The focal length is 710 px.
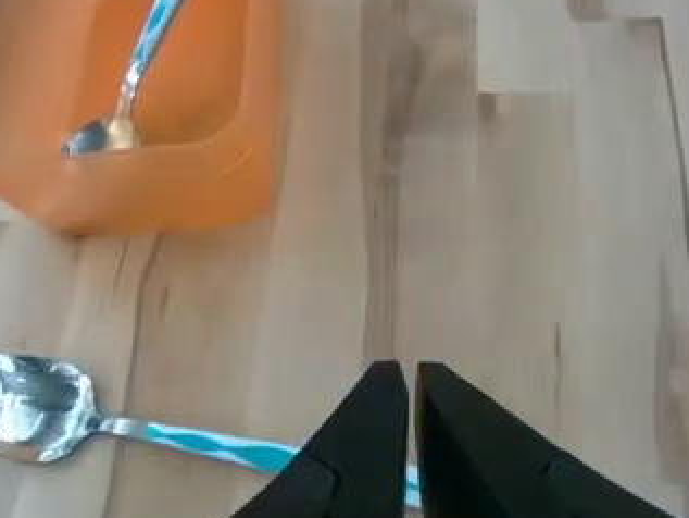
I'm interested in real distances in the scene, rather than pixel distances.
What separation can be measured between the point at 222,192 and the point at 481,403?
0.22 metres

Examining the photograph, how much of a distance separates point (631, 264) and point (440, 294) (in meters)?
0.08

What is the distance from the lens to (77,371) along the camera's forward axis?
284mm

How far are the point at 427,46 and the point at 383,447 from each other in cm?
30.5

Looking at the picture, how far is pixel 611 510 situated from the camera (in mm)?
62

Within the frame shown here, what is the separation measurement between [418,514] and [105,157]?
0.567 ft

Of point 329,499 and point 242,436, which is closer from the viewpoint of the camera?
point 329,499

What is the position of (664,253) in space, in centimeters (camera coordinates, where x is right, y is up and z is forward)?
(12.8, 0.2, 28.1)

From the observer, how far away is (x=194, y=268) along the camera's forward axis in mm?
310

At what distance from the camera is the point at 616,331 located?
269mm

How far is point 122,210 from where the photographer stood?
0.993ft

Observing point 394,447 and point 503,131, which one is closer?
point 394,447

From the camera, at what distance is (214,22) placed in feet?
1.24

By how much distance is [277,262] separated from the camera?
0.31m

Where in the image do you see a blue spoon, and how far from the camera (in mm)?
[90, 412], 278 mm

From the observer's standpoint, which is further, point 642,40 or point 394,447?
point 642,40

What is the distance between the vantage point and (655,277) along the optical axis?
0.28 m

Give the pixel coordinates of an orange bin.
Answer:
(114, 77)

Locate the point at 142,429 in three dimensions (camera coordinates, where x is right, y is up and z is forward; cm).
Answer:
(-7.8, -6.6, 27.0)
